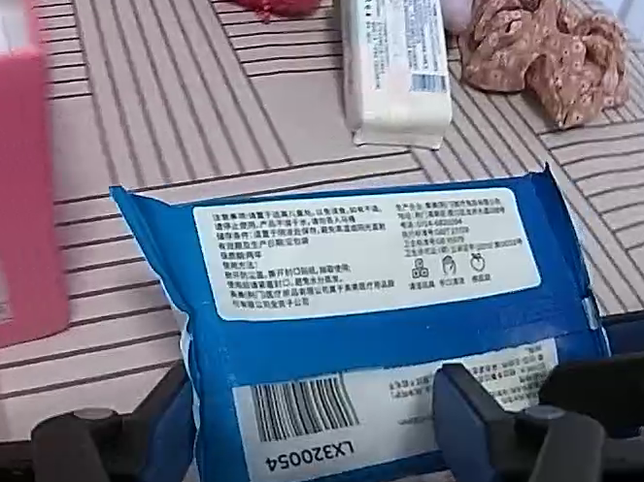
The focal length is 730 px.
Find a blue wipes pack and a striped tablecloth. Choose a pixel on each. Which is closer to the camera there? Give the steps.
Blue wipes pack: at (353, 282), depth ≈ 16.7 cm
Striped tablecloth: at (207, 98), depth ≈ 31.3 cm
Compare the depths: 16.7 < 31.3
Closer to the camera: blue wipes pack
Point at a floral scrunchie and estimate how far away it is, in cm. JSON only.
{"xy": [547, 49], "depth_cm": 34.1}
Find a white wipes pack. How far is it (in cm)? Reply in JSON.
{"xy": [396, 49], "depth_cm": 30.7}
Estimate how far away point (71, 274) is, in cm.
23.8
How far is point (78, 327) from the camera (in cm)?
22.5
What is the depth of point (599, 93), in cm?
33.3
